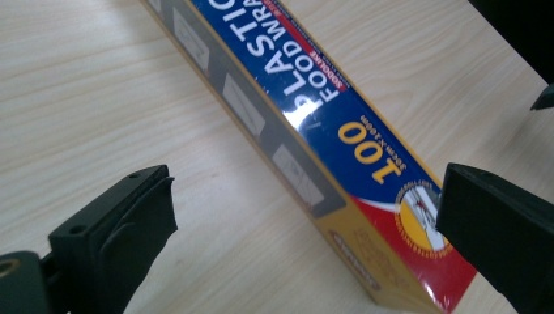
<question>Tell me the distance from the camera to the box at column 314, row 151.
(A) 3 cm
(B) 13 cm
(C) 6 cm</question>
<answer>(B)</answer>
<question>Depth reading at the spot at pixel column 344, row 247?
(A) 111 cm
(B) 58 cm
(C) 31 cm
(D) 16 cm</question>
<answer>(D)</answer>
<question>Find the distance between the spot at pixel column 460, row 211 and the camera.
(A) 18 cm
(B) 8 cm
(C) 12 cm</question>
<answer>(B)</answer>
